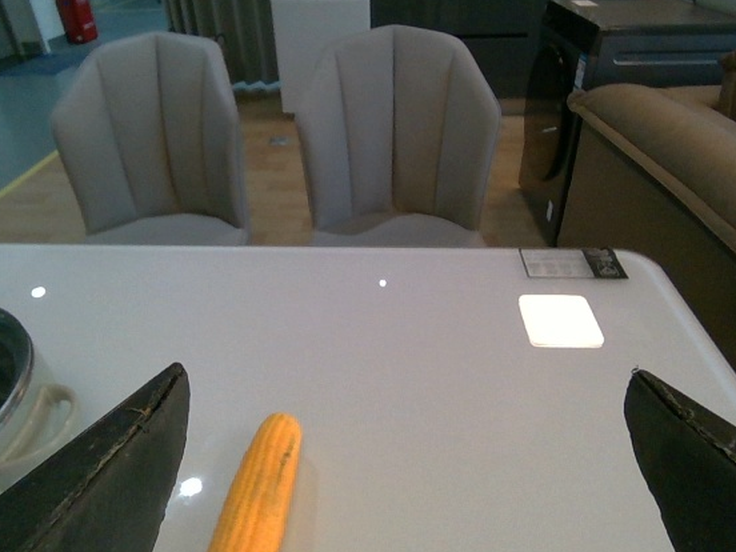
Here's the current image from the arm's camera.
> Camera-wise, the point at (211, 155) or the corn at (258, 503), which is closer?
corn at (258, 503)
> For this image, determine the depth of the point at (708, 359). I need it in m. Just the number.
0.611
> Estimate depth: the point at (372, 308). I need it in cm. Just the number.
68.8
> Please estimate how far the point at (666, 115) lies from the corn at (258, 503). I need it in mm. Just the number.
1377
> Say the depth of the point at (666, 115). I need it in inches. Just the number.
52.1
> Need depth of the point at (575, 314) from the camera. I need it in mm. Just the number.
676
